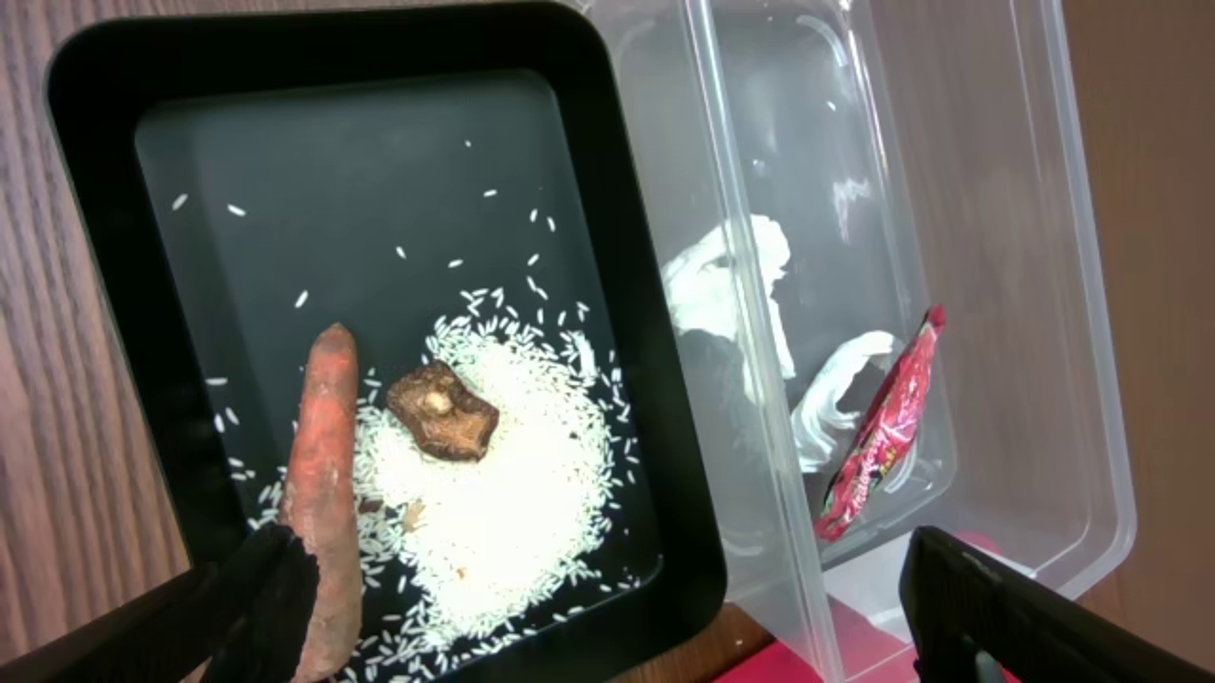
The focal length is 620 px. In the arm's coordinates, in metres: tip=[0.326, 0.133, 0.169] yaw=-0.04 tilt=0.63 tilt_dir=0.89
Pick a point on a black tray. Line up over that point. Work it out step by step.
Black tray: pixel (344, 122)
Where the gripper would land: (445, 441)
Offset right in the image: about -0.039 m
Offset up in the image: about 0.127 m
Image right, in the arm's axes = (cos(yaw), sin(yaw)) = (cos(-0.04), sin(-0.04)) = (0.999, -0.040)
Image up, in the arm's axes = (-sin(yaw), cos(yaw)) = (0.040, 0.999)
Move = offset right * image right + offset up * image up = -0.039 * (0.999, -0.040) + 0.127 * (0.040, 0.999) = (-0.034, 0.128) m
New position = tip + move = (0.326, 0.133) + (-0.034, 0.128) = (0.292, 0.261) m
Distance to move = sqrt((-0.034)^2 + 0.128^2) = 0.132 m
Lined up before moving (within 0.02 m)? 0.132 >= 0.02, so no
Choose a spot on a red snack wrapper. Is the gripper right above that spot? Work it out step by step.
Red snack wrapper: pixel (887, 433)
Where the gripper would land: (445, 441)
Offset right in the image: about 0.214 m
Offset up in the image: about -0.002 m
Image right, in the arm's axes = (cos(yaw), sin(yaw)) = (cos(-0.04), sin(-0.04)) = (0.999, -0.040)
Image up, in the arm's axes = (-sin(yaw), cos(yaw)) = (0.040, 0.999)
Move = offset right * image right + offset up * image up = 0.214 * (0.999, -0.040) + (-0.002) * (0.040, 0.999) = (0.214, -0.011) m
New position = tip + move = (0.326, 0.133) + (0.214, -0.011) = (0.540, 0.122) m
Distance to move = sqrt(0.214^2 + (-0.011)^2) = 0.214 m
Lined up (within 0.02 m)? 0.214 >= 0.02, so no
